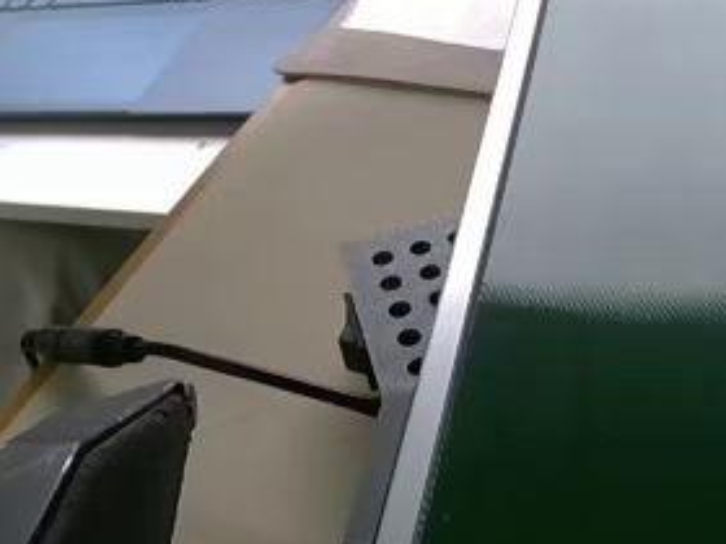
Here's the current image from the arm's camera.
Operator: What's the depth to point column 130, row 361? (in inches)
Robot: ~10.3 in
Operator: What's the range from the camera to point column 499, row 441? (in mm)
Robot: ~160 mm
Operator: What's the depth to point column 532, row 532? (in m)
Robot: ~0.147 m
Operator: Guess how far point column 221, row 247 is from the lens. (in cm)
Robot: ~31.1 cm
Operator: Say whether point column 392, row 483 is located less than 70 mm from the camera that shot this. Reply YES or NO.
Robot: NO
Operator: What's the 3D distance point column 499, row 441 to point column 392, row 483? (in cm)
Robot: ~1.9 cm
